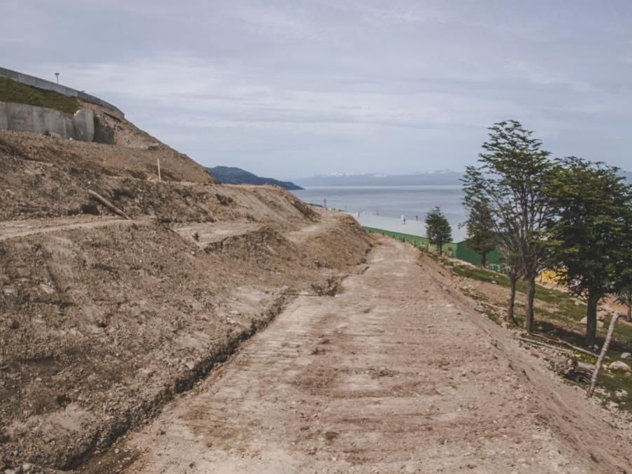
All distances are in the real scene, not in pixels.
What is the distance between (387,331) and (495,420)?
6157 mm

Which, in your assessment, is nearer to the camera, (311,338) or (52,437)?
(52,437)

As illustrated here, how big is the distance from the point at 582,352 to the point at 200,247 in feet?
62.6

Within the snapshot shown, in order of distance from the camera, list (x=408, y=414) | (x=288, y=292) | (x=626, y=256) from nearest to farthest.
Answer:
1. (x=408, y=414)
2. (x=288, y=292)
3. (x=626, y=256)

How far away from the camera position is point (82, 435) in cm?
888

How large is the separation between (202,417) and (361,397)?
12.3ft

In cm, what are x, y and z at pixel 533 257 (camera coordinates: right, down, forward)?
(1205, 115, 2602)

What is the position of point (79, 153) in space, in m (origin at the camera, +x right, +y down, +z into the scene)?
(-16.38, -5.78, 33.11)

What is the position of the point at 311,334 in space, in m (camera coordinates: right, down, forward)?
(-0.15, 3.26, 15.80)

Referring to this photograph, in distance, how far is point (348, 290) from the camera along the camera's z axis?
2319 centimetres

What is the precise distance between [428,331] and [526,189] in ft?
43.2

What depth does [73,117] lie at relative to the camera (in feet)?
142

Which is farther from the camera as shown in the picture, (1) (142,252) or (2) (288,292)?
(2) (288,292)

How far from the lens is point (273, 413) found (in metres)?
10.5

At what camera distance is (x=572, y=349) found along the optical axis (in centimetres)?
2335

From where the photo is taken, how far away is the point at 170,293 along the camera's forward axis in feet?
51.6

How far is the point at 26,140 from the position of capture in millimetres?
28877

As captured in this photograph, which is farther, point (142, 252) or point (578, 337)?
point (578, 337)

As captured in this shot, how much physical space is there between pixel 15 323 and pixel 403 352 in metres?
10.2

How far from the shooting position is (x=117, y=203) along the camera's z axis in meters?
24.1

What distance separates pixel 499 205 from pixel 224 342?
18753mm

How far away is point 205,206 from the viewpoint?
31319 mm

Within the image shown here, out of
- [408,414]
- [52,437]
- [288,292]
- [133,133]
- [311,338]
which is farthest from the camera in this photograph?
[133,133]
